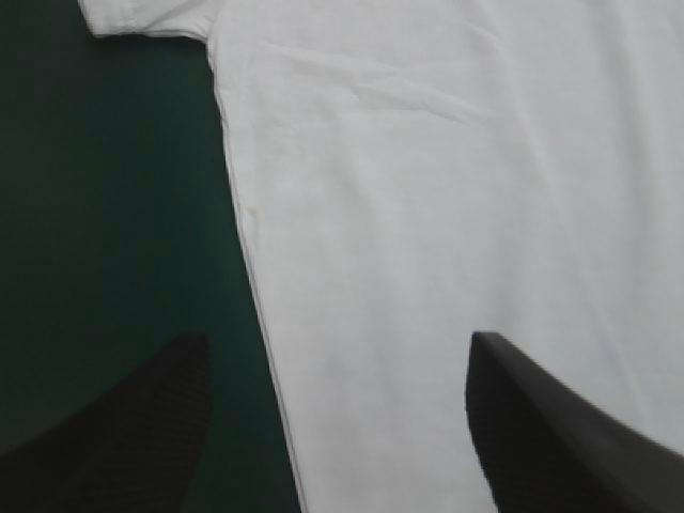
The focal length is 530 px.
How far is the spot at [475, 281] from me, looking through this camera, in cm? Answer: 26.0 centimetres
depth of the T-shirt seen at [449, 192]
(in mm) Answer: 274 millimetres
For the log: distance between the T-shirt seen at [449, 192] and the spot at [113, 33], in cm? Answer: 20.3 centimetres
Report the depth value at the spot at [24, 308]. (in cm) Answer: 24.8 centimetres
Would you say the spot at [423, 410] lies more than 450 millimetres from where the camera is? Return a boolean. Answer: false
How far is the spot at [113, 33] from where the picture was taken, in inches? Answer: 11.6 inches
